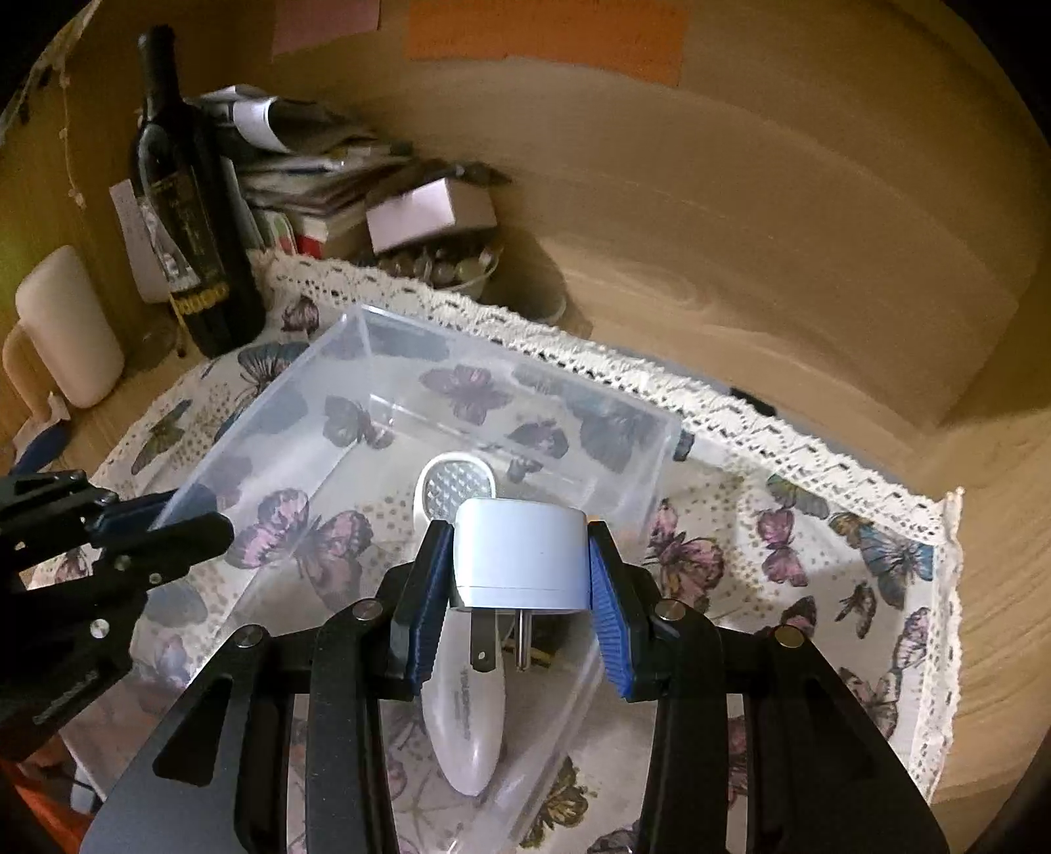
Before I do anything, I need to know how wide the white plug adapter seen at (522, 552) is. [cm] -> I'd estimate 3.6 cm.
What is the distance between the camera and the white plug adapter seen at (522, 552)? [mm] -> Estimated at 100 mm.
